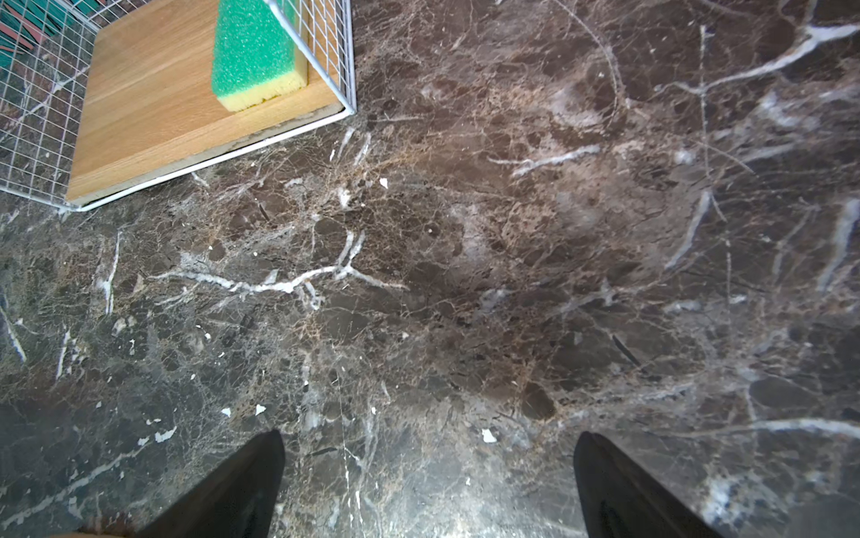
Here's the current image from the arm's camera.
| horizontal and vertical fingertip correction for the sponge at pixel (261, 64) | Left: 11.2 centimeters and up: 11.7 centimeters. |
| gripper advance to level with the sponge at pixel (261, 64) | 19.0 centimeters. |
